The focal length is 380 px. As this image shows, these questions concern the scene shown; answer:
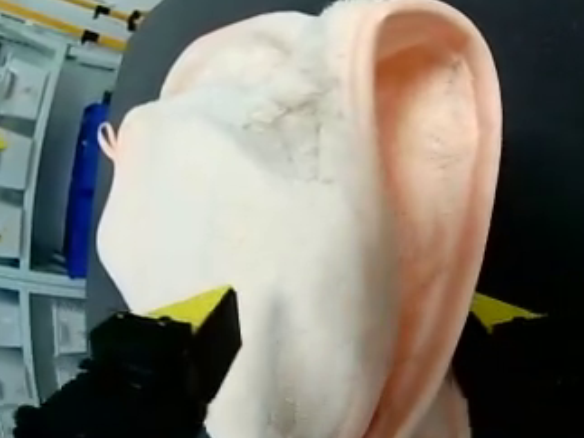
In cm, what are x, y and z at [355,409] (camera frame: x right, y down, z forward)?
(1.5, 5.2, 9.2)

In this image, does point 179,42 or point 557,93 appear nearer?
point 557,93

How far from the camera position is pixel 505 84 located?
4.17 inches

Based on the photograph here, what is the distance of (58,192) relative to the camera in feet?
6.077

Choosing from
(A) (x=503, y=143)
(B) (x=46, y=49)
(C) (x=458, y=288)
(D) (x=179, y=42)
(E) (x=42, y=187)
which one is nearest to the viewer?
(C) (x=458, y=288)

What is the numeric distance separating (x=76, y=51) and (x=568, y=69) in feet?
7.031

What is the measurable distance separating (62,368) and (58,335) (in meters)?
0.204

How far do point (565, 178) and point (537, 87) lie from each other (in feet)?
0.101

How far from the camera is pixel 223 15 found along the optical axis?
0.989ft

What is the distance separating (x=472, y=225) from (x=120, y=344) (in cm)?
8.4

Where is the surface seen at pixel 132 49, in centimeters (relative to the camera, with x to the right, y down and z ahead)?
(-31.2, -30.3, 62.6)

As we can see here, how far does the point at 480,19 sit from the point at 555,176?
0.066m

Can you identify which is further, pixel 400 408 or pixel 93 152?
pixel 93 152

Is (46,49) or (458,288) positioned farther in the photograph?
(46,49)

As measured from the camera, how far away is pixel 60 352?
1.676 meters

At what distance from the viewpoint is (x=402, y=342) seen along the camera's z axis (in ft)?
0.297

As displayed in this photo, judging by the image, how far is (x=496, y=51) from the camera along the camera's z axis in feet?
0.355

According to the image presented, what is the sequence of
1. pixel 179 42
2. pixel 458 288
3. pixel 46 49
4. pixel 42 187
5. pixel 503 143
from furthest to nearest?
pixel 42 187 > pixel 46 49 > pixel 179 42 > pixel 503 143 > pixel 458 288

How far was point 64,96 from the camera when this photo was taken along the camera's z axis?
173.0 centimetres

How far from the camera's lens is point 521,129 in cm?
10.2

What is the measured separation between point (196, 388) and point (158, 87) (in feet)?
1.381

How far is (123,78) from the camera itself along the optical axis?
0.637 m

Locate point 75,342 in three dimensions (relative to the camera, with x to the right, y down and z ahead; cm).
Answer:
(-115.5, 68.4, 170.8)
